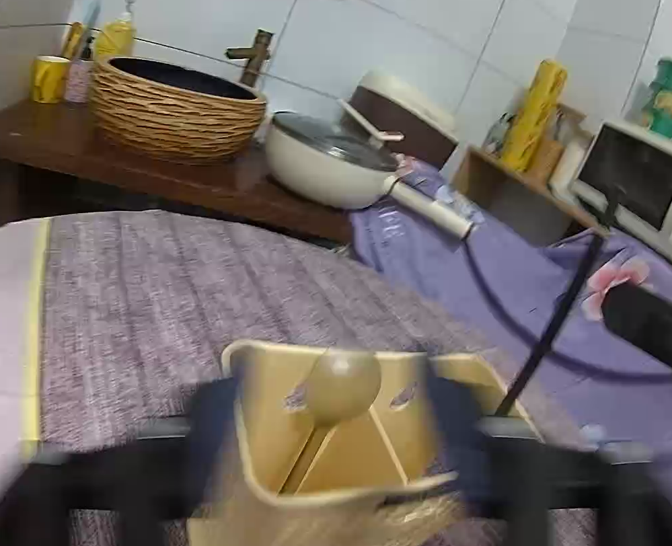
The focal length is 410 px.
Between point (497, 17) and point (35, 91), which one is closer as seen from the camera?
point (35, 91)

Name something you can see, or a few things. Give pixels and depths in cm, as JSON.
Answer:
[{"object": "beige round-headed spoon", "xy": [341, 378], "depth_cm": 17.3}, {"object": "caddy", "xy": [331, 520], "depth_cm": 12.9}]

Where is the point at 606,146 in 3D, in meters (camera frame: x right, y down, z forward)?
(0.717, -0.318, 0.887)

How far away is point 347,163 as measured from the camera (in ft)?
2.39

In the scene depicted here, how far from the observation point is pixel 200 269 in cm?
45.9

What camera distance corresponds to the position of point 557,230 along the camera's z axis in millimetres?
1008

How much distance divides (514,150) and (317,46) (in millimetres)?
658

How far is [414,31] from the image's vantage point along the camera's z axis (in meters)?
1.03

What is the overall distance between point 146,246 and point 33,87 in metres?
0.67

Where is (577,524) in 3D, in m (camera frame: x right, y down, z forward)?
(0.241, 0.258, 0.307)

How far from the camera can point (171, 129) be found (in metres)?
0.64

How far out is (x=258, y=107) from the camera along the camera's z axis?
744 millimetres

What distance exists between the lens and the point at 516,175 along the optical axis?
3.525 feet

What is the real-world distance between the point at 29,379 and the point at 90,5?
39.67 inches

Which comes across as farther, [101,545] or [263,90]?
[263,90]

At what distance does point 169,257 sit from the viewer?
0.45 m

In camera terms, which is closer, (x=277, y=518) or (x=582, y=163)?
(x=277, y=518)

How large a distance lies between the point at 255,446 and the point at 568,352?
0.69 meters
